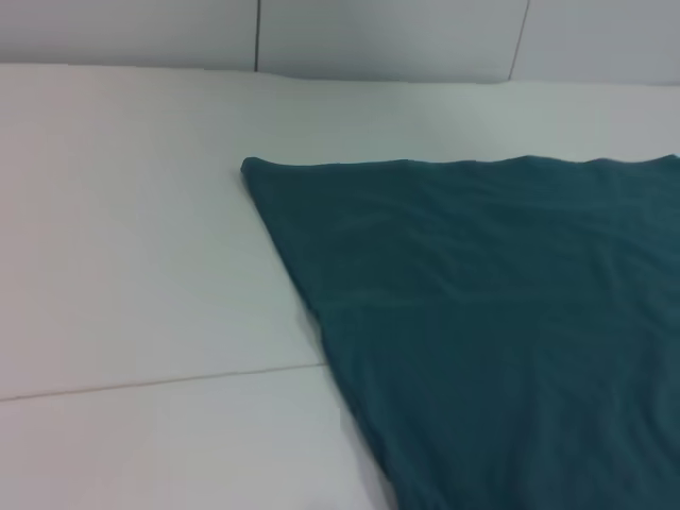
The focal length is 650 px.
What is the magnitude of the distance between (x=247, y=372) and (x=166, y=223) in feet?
0.615

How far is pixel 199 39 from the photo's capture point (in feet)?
2.780

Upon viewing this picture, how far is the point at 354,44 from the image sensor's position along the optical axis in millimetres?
907

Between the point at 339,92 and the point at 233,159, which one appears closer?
the point at 233,159

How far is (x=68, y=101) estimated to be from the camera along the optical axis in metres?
0.716

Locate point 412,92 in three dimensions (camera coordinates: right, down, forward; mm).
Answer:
(110, -231, 899)

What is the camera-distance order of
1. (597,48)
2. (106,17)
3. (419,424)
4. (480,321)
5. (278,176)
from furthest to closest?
1. (597,48)
2. (106,17)
3. (278,176)
4. (480,321)
5. (419,424)

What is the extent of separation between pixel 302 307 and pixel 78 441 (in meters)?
0.172

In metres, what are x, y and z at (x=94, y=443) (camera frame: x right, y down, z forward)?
(-0.121, 0.093, 0.331)

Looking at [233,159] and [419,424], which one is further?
[233,159]

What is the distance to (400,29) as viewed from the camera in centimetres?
91.6

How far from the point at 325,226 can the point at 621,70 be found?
0.774 m

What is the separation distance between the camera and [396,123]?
0.790m

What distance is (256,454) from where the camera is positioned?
338 millimetres

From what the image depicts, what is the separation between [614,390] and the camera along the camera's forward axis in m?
0.416

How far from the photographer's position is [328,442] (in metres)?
0.351

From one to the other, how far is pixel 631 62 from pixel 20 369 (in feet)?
3.443

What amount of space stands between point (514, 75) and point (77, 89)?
0.641 metres

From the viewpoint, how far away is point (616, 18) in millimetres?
1024

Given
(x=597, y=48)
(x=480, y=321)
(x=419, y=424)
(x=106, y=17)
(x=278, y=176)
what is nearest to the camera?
(x=419, y=424)

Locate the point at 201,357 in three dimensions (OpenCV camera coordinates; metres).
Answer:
(-0.080, 0.060, 0.396)

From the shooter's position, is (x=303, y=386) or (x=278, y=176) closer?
(x=303, y=386)

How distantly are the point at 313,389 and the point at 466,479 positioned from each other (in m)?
0.101
